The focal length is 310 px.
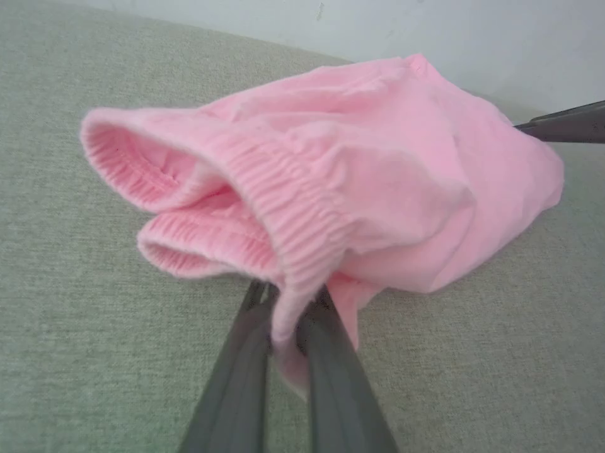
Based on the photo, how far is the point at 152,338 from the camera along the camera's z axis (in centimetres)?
11.7

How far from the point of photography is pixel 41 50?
0.19 meters

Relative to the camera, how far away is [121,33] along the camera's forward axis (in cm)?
23.5

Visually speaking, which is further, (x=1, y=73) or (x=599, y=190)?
(x=599, y=190)

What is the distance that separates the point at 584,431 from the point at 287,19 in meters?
0.49

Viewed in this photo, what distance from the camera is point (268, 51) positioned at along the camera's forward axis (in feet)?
0.93

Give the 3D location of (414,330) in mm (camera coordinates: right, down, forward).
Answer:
(53, 49, 149)

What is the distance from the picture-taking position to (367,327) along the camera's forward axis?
0.470 feet

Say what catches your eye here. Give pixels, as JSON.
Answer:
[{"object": "ribbed waistband", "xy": [300, 233]}]

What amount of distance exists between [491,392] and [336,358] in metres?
0.12

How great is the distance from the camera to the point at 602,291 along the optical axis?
0.678ft

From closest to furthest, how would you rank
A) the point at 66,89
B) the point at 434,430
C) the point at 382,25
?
the point at 434,430 → the point at 66,89 → the point at 382,25

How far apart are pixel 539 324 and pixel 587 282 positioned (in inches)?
2.72

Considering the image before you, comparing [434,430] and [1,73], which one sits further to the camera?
[1,73]

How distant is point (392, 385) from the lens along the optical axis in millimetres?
135

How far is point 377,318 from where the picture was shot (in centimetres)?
14.7

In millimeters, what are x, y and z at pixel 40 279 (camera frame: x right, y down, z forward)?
(-100, 20, 116)

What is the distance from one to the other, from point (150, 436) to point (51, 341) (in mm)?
48
